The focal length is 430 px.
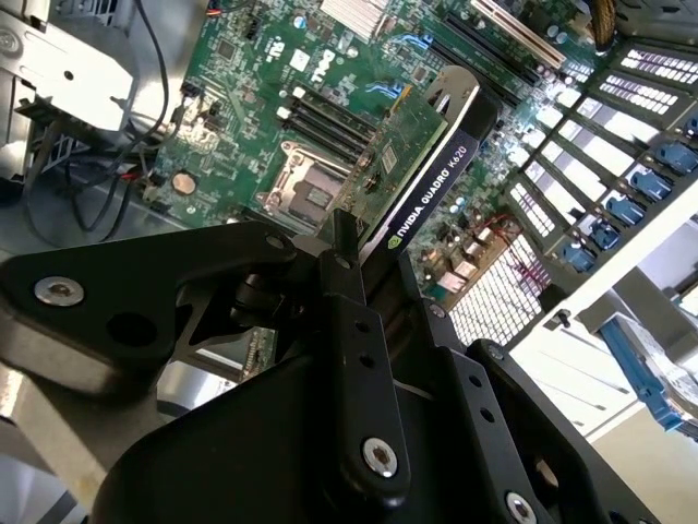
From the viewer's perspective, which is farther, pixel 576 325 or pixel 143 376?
pixel 576 325

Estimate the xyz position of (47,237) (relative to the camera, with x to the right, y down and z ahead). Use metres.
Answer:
(-0.221, -0.017, 0.315)

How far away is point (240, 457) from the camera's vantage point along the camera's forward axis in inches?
2.39

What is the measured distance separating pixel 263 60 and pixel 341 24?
0.067m

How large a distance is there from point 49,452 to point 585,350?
58.4 cm

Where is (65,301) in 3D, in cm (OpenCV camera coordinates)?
(-4.2, 0.6, 6.4)

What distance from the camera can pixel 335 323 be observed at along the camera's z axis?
8.7cm

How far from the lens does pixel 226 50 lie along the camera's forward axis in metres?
0.335

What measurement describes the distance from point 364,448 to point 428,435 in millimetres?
22

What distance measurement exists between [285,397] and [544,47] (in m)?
0.344

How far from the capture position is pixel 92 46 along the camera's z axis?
0.862 ft

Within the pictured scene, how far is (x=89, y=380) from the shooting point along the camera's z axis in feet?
0.202

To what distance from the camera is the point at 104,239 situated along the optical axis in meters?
0.337

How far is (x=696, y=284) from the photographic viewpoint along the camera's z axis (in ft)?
1.491

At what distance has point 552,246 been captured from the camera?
0.995 ft

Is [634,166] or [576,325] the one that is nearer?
[634,166]
